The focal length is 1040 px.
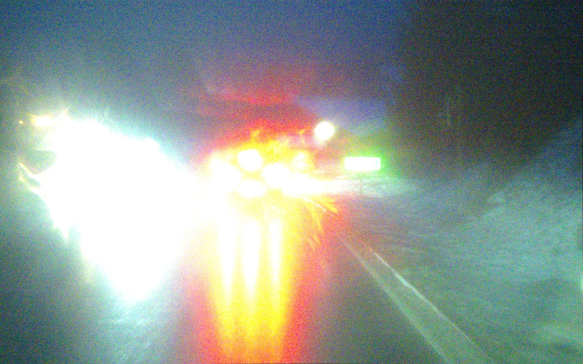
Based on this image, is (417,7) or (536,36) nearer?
(536,36)

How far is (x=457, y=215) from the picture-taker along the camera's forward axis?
26.0m

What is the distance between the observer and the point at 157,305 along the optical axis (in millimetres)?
10821

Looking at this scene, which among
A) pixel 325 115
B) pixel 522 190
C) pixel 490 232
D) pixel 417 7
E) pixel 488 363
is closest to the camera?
pixel 488 363

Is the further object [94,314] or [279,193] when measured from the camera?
[279,193]

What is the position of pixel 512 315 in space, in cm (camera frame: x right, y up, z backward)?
(210, -129, -984)

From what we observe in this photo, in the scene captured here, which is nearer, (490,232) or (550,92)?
(490,232)

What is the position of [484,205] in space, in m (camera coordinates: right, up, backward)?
(4.32, -0.59, -23.03)

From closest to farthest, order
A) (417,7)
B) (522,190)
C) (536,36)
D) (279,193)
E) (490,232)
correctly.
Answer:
(490,232)
(522,190)
(536,36)
(279,193)
(417,7)

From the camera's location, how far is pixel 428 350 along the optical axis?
8143mm

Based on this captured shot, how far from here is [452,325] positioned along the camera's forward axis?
922cm

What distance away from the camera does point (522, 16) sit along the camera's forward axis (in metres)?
25.7

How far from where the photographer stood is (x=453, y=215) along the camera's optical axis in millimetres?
26206

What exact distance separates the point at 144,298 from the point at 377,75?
2141 cm

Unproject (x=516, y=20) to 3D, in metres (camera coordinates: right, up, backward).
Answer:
(5.83, 4.03, -26.77)

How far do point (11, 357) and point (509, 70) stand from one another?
21.2 metres

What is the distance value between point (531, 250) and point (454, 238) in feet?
11.6

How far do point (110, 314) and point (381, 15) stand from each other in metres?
22.5

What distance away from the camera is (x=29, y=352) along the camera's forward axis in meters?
8.41

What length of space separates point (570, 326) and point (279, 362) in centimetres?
361

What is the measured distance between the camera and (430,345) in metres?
8.69

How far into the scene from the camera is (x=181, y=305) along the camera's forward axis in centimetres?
1106

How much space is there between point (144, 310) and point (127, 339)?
1.50 metres
